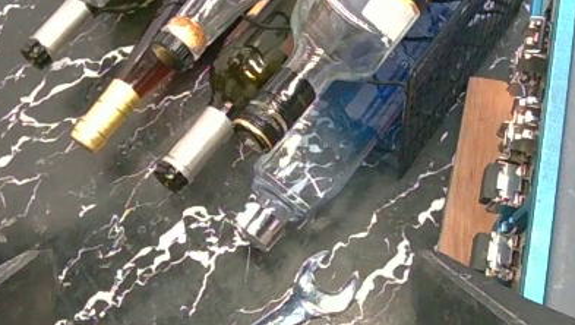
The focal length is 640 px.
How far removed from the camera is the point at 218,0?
41.6 cm

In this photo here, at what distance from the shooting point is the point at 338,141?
51.2 cm

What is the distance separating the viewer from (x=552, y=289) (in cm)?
15.8

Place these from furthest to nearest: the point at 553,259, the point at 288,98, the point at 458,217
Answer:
the point at 458,217 > the point at 288,98 > the point at 553,259

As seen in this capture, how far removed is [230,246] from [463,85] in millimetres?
237

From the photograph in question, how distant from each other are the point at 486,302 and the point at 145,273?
17.27 inches

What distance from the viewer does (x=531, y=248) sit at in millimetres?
163

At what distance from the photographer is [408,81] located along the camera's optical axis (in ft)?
1.369

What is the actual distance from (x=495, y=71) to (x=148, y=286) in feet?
1.136

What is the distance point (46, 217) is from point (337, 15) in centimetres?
31.8

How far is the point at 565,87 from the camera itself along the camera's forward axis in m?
0.182

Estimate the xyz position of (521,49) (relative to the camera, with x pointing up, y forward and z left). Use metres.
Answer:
(0.037, 0.213, -0.076)

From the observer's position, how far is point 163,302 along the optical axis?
0.502 metres

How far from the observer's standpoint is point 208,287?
50.4 centimetres

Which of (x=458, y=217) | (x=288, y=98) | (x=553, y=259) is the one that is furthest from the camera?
(x=458, y=217)

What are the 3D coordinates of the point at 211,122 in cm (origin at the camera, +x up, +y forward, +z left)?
(3.1, 49.3, 6.0)

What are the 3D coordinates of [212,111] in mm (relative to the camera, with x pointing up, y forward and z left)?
(39, 497, 60)

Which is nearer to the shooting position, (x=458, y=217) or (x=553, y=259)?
(x=553, y=259)

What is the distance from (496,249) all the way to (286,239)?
33.8 centimetres

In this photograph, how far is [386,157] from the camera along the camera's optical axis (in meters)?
0.539

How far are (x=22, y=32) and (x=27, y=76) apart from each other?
0.056 meters

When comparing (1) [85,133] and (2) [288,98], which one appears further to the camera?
(1) [85,133]
